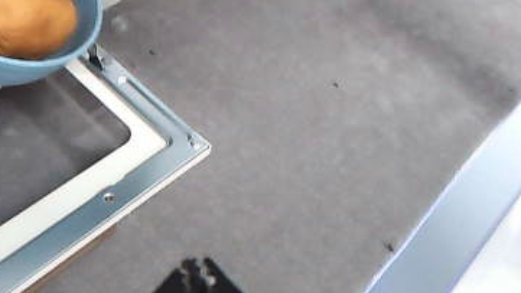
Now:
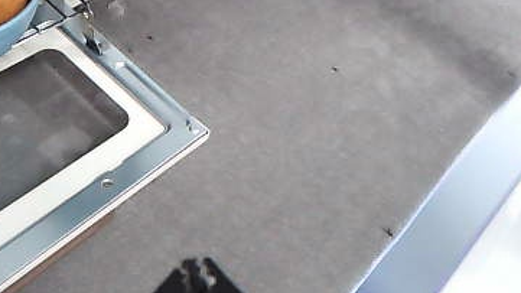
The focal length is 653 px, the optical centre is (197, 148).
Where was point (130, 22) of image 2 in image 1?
[132, 37]
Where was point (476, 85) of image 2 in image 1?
[476, 101]
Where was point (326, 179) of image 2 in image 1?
[327, 194]
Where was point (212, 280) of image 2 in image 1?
on the gripper
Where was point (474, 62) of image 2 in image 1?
[473, 78]
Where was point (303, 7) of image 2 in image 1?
[304, 23]
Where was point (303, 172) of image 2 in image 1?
[304, 187]
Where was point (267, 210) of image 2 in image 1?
[268, 224]
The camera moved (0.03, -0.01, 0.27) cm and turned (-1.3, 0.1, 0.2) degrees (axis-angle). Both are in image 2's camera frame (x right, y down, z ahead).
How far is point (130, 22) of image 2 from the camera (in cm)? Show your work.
Same point in image 1: (132, 37)
Lens distortion: small
Corrected for the turn = (132, 37) rotated by (1.3, -0.1, -0.2) degrees = (130, 22)
Shift in x = 130 − 130 = 0 px, too small to triangulate
Depth ≈ 56.5 cm
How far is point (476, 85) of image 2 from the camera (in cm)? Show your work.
Same point in image 1: (476, 101)
Lens distortion: small
Corrected for the turn = (476, 101) rotated by (1.3, -0.1, -0.2) degrees = (475, 85)
Shift in x = 475 − 476 = -1 px, too small to triangulate
Depth ≈ 61.5 cm
